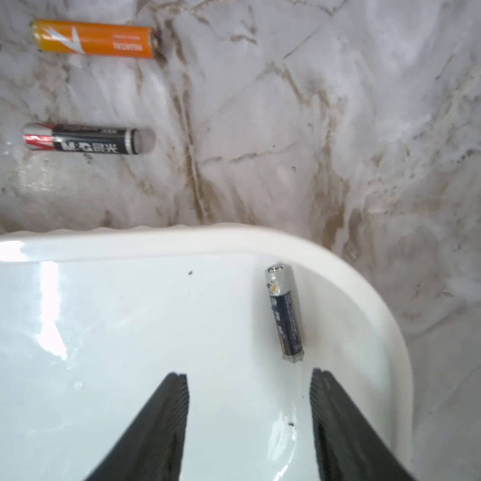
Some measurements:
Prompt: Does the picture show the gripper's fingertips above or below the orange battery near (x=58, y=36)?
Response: The gripper's fingertips appear below the orange battery near (x=58, y=36) in the picture.

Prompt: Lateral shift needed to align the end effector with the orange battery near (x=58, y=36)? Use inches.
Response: About 2.9 in to the left, I think.

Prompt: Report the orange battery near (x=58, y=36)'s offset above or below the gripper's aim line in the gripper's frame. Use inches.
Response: It's 3.9 in up.

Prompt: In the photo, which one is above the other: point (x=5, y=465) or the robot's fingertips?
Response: The robot's fingertips appear above point (x=5, y=465) in the photo.

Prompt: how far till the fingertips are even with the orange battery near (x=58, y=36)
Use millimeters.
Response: Something like 62 mm.

